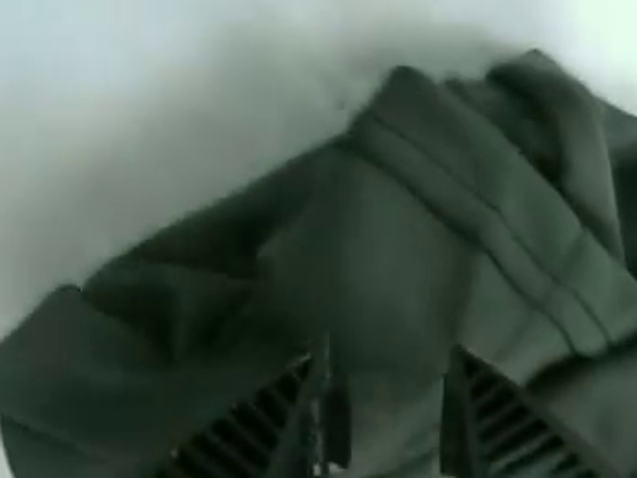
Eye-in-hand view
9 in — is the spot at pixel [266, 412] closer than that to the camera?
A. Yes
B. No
A
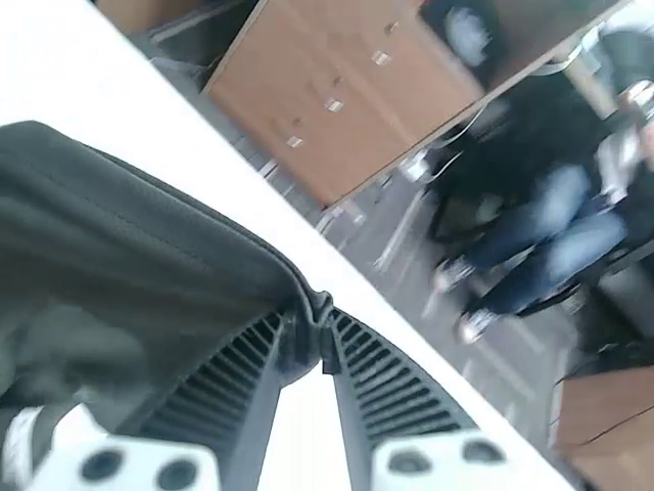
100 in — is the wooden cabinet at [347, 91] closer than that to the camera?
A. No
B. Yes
B
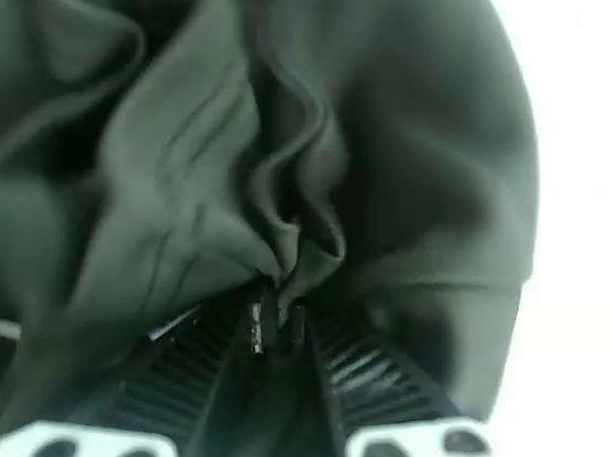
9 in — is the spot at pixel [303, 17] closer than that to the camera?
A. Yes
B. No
A
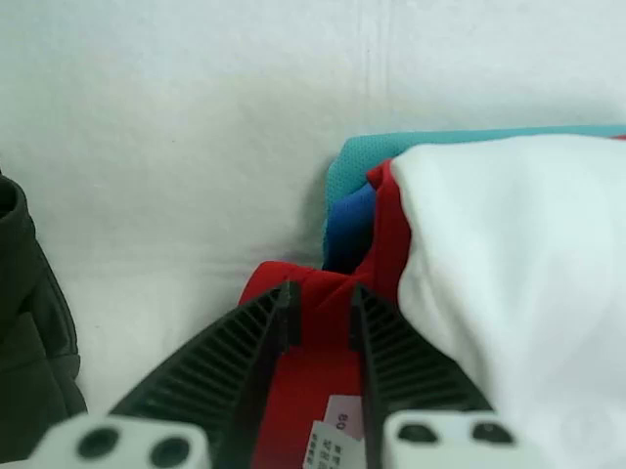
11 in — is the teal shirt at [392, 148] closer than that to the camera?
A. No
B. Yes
B
